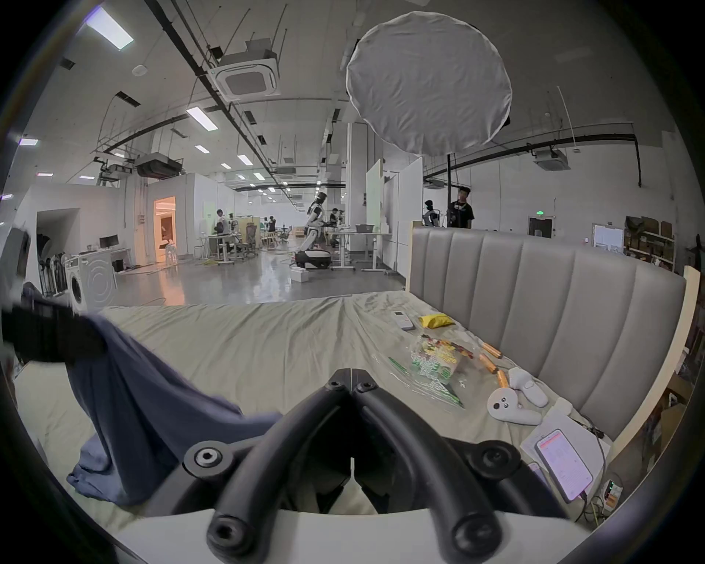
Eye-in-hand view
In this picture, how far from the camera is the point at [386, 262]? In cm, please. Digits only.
412
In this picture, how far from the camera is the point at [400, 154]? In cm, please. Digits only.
610
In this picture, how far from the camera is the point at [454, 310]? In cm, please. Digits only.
73
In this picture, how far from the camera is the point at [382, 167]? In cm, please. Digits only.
354
